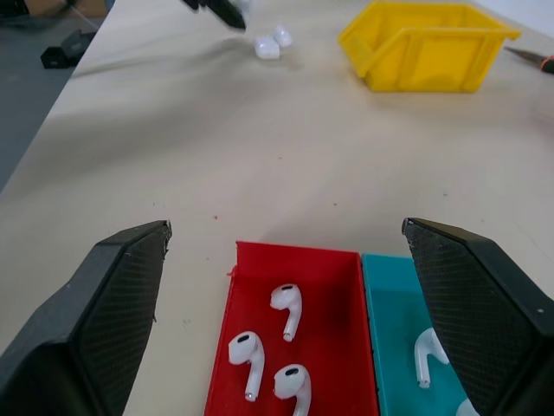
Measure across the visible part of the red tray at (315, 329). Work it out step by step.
True size ≈ 7.9 cm
Endpoints: (221, 329), (368, 329)
Apparent size = 368 - 221 = 147 px
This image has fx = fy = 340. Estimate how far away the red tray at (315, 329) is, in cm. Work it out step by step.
Depth = focal length · true size / apparent size = 340 · 7.9 / 147 = 18.3 cm
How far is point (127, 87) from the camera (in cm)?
39.7
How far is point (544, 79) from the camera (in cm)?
45.0
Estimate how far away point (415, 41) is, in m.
0.36
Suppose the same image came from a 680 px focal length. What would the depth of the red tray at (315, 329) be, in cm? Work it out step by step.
Depth = focal length · true size / apparent size = 680 · 7.9 / 147 = 36.5 cm
